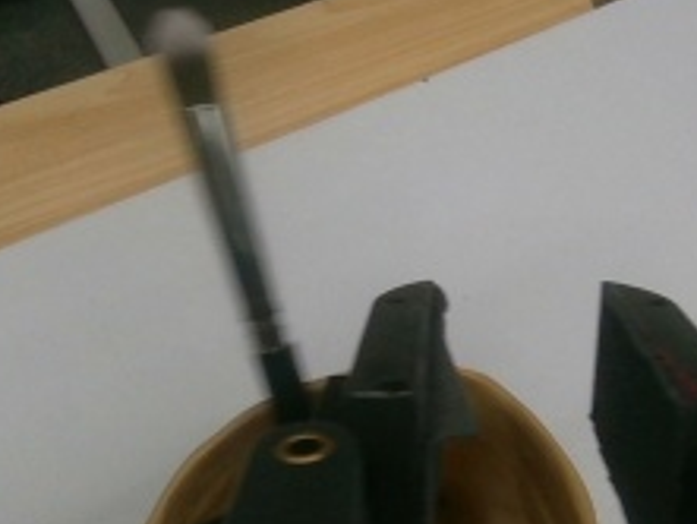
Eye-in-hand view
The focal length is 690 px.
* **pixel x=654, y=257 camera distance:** 0.233 m
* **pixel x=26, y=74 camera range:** 1.446 m
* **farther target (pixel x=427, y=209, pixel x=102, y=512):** Pixel x=427, y=209
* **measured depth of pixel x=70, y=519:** 0.197 m
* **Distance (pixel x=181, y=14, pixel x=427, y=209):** 1.402 m
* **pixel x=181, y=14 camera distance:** 1.515 m
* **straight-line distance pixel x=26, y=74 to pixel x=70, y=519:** 1.423 m
